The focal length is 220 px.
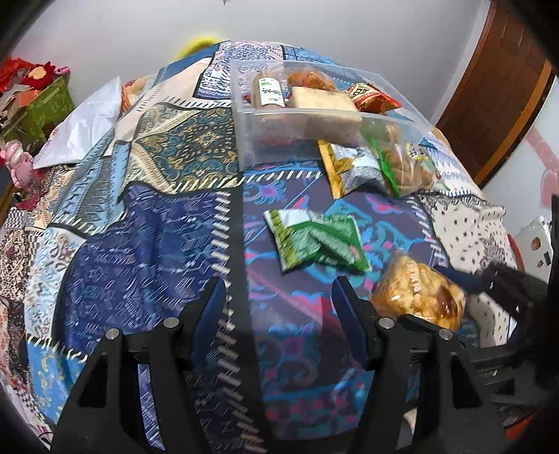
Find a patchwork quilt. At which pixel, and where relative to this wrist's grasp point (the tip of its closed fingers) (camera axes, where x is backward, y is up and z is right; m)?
(146, 223), offset (-0.031, 0.036, -0.116)

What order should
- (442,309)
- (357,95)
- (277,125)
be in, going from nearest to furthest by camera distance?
1. (442,309)
2. (277,125)
3. (357,95)

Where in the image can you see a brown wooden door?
(499, 87)

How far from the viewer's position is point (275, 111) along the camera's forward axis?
0.171 metres

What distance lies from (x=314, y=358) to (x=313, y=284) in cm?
5.2

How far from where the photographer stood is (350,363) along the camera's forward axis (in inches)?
4.53

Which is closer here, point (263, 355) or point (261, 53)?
point (263, 355)

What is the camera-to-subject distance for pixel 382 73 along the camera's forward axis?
3.937ft

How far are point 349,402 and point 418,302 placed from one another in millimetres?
81

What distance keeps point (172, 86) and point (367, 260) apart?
431 mm

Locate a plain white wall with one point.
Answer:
(314,31)

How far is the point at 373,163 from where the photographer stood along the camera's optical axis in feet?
0.672

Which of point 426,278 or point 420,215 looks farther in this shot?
point 420,215

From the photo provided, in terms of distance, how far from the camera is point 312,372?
11.2cm

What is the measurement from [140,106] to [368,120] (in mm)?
361

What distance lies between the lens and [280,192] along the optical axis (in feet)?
0.659

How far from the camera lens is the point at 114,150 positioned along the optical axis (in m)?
0.223

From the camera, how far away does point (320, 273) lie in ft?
0.512

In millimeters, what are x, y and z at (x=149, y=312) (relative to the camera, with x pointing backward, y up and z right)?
(-122, -61, -92)

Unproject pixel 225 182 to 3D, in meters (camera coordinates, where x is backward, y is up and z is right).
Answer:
(-0.213, 0.044, -0.056)
